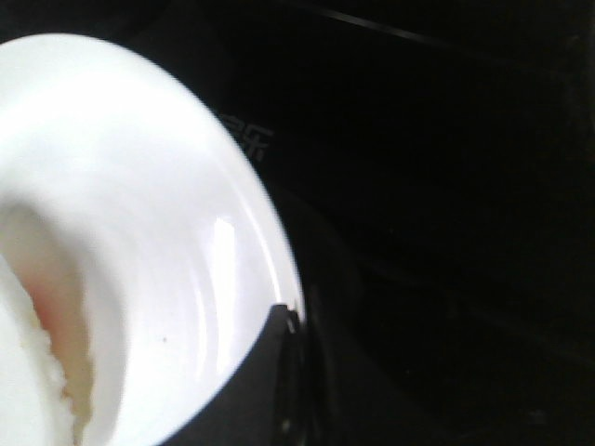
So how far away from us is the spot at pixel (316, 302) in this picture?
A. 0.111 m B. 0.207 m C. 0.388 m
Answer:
A.
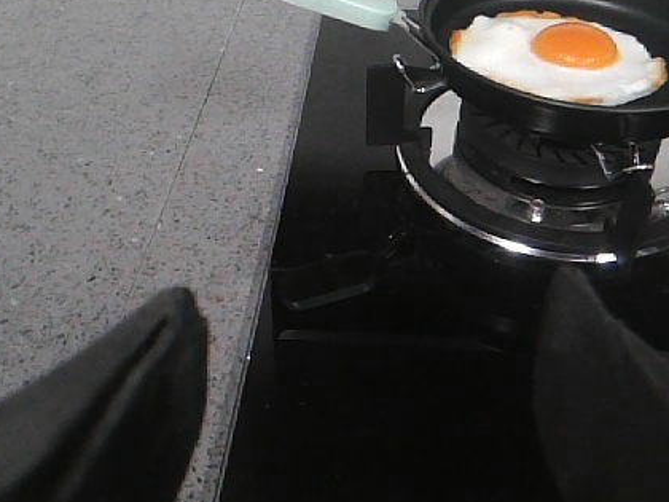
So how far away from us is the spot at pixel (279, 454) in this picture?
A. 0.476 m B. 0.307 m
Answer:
B.
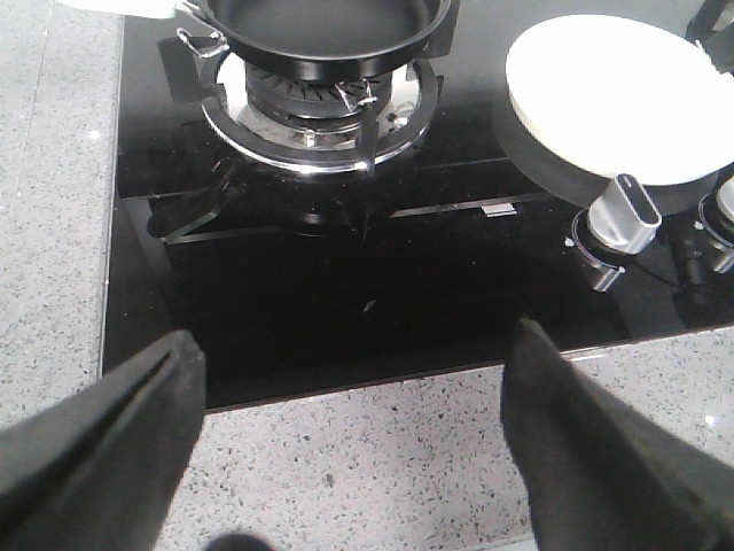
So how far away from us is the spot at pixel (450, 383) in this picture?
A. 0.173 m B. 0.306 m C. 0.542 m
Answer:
B.
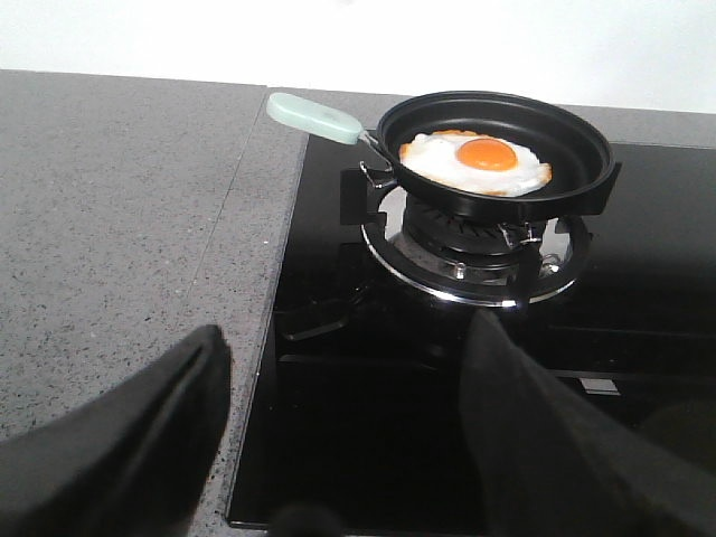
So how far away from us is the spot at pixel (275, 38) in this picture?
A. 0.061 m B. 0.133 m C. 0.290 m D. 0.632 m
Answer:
D.
